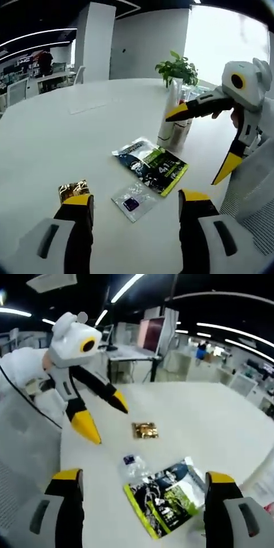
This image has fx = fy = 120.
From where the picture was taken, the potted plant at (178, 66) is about 0.836 meters away.
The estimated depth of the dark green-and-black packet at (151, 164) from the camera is 0.276 meters.
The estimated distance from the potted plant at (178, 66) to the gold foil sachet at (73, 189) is 1.049 meters.
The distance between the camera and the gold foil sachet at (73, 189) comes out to 0.199 meters.
